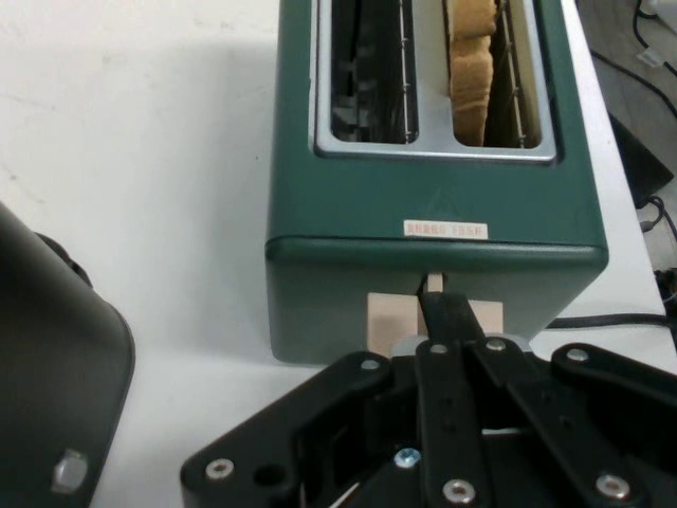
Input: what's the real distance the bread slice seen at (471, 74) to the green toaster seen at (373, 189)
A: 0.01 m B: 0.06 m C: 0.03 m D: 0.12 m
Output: B
